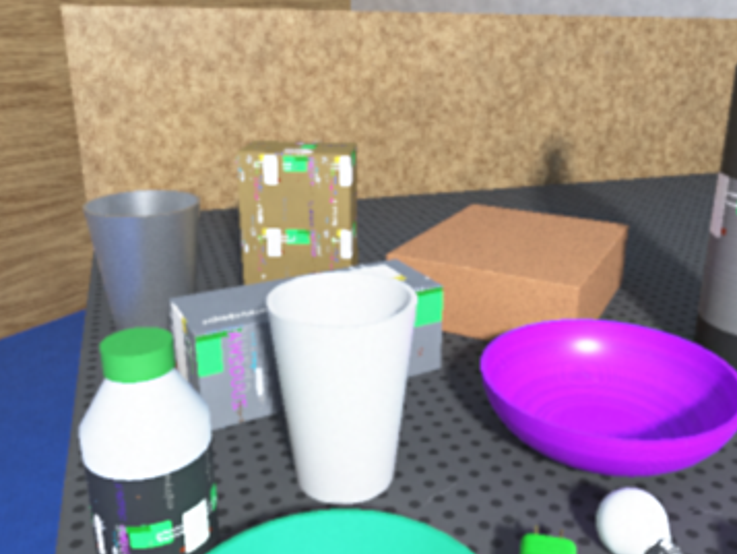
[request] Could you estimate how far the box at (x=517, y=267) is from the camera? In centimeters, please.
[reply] Somewhere near 60.5 cm.
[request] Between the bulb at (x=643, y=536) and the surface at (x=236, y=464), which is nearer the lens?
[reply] The bulb at (x=643, y=536), it seems.
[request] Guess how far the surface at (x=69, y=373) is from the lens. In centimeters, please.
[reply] Roughly 236.6 cm.
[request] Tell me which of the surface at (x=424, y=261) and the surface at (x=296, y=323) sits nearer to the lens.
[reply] Pretty sure it's the surface at (x=296, y=323).
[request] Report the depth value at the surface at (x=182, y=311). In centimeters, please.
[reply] Around 50.2 cm.
